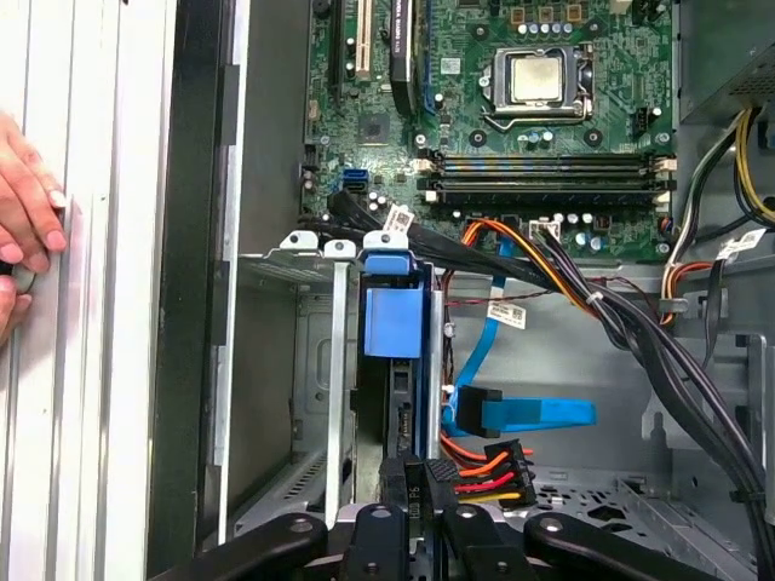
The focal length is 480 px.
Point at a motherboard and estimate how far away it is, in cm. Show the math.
Pixel: (521, 114)
Opposite edges: (305, 131), (672, 131)
Apparent span = 672 − 305 = 367 px
True span ≈ 24.5 cm
Depth = focal length × true span / apparent span = 480 × 24.5 / 367 = 32.0 cm
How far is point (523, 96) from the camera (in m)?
0.317
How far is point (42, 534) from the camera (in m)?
0.368
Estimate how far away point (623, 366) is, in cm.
32.3
